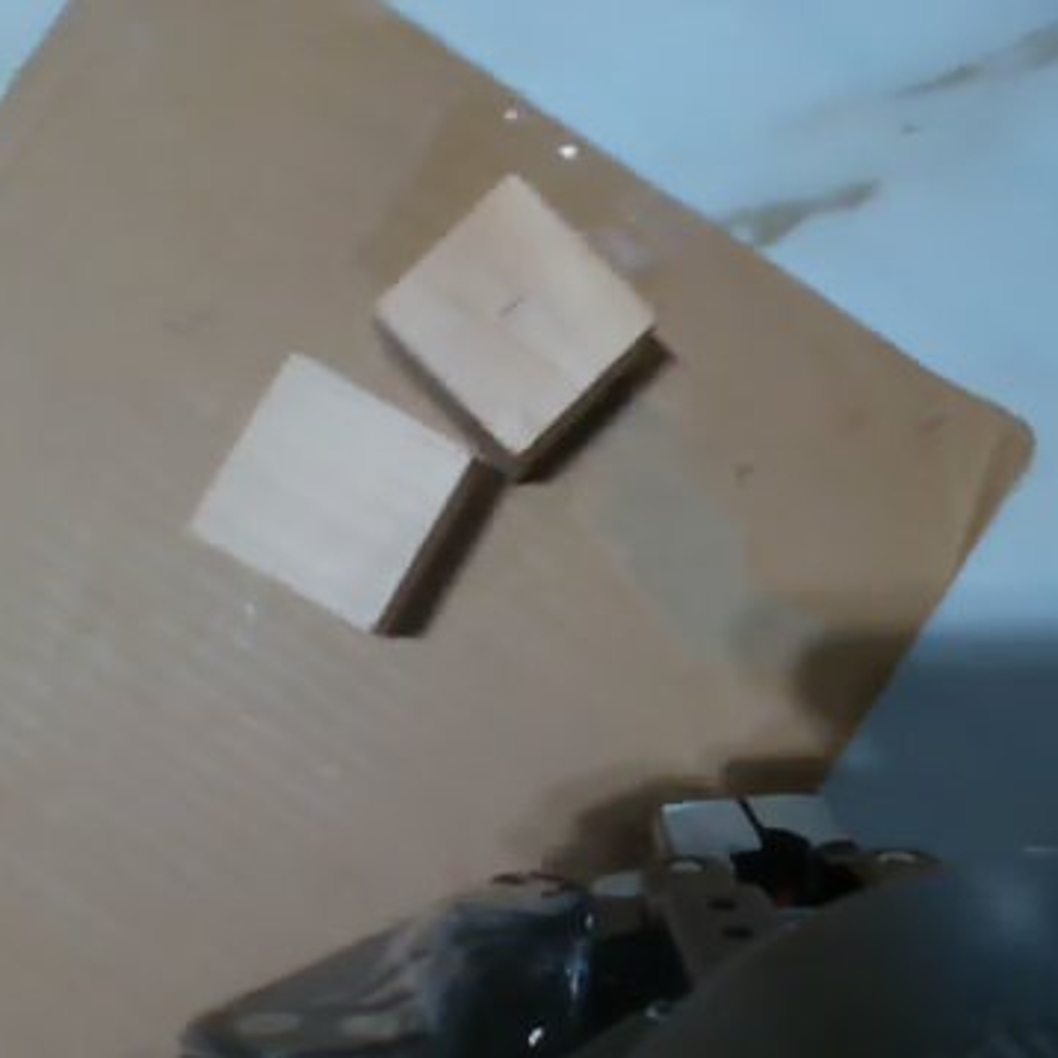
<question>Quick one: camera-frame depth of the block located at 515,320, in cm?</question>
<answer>31.4</answer>
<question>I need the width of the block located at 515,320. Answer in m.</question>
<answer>0.052</answer>
